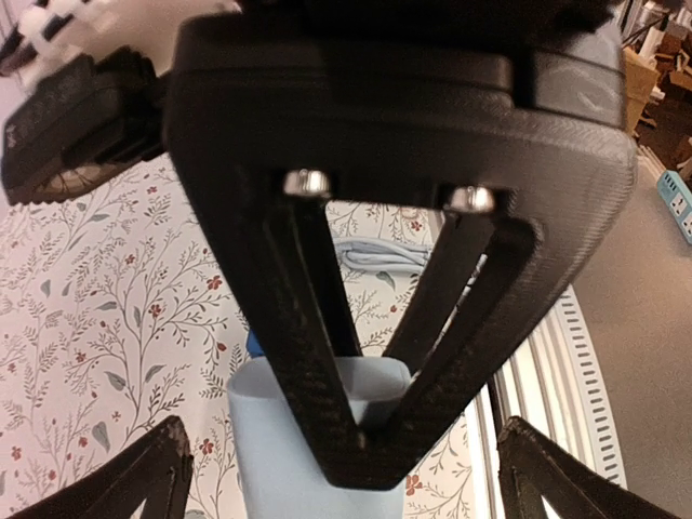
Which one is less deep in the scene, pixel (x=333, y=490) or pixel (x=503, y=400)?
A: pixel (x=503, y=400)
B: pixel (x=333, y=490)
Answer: B
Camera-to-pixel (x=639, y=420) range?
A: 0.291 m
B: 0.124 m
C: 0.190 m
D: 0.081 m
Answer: A
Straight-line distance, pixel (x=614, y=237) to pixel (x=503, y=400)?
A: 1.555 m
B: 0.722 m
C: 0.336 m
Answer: C
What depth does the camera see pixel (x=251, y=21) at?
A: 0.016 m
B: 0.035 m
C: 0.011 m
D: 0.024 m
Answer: B
